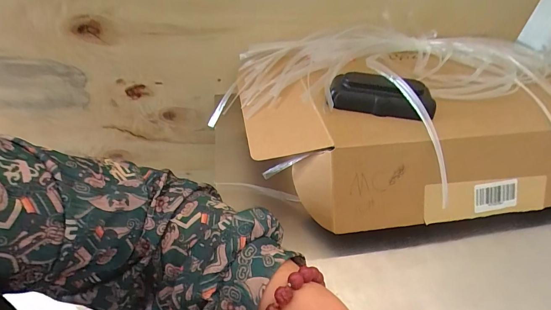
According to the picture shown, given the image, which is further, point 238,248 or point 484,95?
point 484,95

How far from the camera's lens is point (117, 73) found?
465 millimetres

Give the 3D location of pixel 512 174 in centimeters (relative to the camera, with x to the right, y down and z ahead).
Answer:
(24.1, 1.9, 33.2)

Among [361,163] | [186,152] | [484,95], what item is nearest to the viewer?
[361,163]

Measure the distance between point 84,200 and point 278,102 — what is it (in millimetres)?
227

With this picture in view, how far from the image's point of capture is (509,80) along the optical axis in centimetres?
36.0

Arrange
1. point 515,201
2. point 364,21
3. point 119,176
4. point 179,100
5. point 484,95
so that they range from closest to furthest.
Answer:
point 119,176 < point 515,201 < point 484,95 < point 364,21 < point 179,100

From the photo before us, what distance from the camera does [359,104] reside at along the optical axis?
0.34 m

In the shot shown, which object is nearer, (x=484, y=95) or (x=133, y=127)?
(x=484, y=95)

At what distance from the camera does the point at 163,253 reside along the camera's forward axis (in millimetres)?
256

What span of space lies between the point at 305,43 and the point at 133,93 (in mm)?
269

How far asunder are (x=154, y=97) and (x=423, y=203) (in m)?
0.40

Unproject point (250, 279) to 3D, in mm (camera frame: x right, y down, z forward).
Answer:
(-17, 83, 216)

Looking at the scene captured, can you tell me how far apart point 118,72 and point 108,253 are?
1.014ft

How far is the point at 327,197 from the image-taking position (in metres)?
0.32

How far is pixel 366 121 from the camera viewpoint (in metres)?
0.33

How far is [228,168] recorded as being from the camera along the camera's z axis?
621 mm

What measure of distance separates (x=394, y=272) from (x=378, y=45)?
29.3cm

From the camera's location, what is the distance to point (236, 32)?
498mm

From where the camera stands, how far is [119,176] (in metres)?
0.26

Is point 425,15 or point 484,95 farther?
point 425,15

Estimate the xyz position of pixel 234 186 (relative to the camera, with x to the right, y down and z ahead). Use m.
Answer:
(-0.047, 0.036, 0.379)

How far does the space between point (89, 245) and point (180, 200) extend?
7.2 cm
